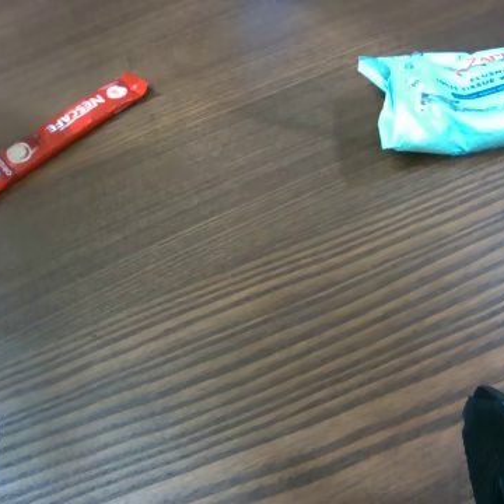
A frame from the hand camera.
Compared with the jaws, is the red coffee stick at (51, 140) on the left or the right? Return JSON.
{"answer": "left"}
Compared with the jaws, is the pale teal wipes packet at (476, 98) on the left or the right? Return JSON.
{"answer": "right"}
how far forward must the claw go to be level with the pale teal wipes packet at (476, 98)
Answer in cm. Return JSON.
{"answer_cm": 21}
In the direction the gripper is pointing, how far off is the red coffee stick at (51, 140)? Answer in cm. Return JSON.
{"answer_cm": 25}
